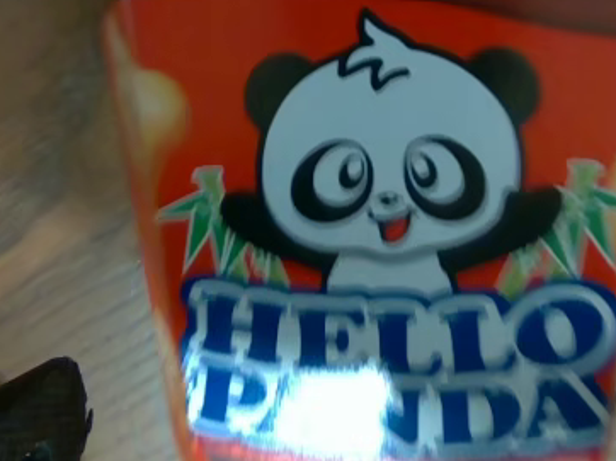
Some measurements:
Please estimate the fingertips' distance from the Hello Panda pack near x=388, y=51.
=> The gap is 0.062 meters.
